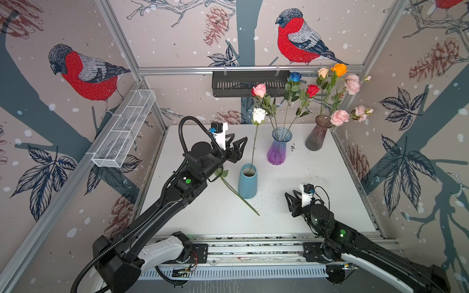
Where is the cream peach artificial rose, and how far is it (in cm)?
(323, 73), 90.2 cm
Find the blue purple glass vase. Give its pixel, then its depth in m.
(277, 152), 1.098 m
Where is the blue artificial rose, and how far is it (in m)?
(292, 87), 0.853 m
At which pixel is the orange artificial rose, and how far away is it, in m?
(339, 69), 0.887 m
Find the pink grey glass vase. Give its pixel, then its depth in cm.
(314, 141), 107.2 cm
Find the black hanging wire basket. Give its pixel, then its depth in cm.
(230, 83), 110.4 cm
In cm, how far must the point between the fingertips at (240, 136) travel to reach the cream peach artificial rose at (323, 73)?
58.1
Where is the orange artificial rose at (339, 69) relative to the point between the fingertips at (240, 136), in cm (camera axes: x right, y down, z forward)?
49.5, -33.7, 21.9
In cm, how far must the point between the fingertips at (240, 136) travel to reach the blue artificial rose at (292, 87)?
39.2
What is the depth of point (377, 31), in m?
0.842
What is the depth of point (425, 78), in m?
0.633
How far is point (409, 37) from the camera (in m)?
0.708
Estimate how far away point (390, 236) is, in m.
0.809
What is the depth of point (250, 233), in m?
0.810
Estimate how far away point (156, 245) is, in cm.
55.2
